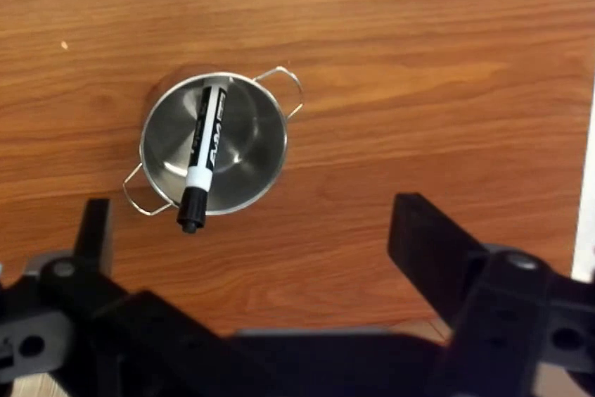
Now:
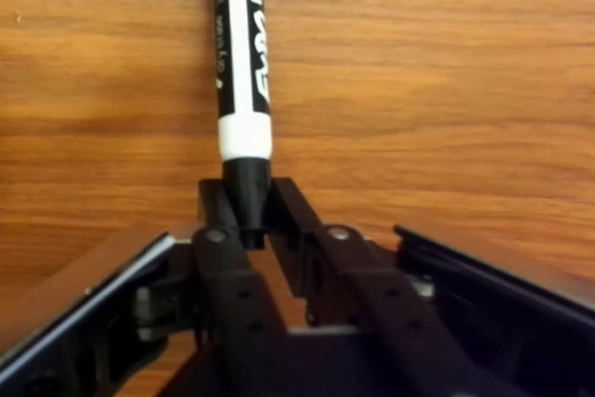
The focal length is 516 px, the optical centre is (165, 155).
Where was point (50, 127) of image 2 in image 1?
[307, 119]
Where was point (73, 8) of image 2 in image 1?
[317, 54]
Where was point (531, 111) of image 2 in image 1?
[553, 74]
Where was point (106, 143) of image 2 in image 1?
[337, 123]
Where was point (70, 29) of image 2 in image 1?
[316, 65]
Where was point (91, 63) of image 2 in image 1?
[328, 82]
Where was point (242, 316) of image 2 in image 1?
on the gripper
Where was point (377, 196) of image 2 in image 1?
[478, 128]
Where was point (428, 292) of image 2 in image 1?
on the gripper
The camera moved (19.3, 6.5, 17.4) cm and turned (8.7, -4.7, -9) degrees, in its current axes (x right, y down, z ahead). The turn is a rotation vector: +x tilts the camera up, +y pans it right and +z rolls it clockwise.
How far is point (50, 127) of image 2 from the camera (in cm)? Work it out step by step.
Match in image 1: (307, 119)
Lens distortion: small
With the camera's turn undone = (307, 119) rotated by (-8.7, 4.7, 9) degrees = (352, 224)
Shift in x = 352 - 50 = 302 px
Pixels from centre = 352 - 165 = 187 px
Depth = (focal length * move right - pixels from centre * move ahead) / shift = (516 * 19.3 - 187 * 17.4) / 302 = (9958.8 - 3253.8) / 302 = 6705 / 302 = 22.2 cm
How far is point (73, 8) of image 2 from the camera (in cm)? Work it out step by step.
Match in image 1: (317, 54)
Lens distortion: small
With the camera's turn undone = (317, 54) rotated by (-8.7, 4.7, 9) degrees = (370, 160)
Shift in x = 370 - 73 = 297 px
Pixels from centre = 370 - 165 = 205 px
Depth = (focal length * move right - pixels from centre * move ahead) / shift = (516 * 19.3 - 205 * 17.4) / 297 = (9958.8 - 3567) / 297 = 6391.8 / 297 = 21.5 cm
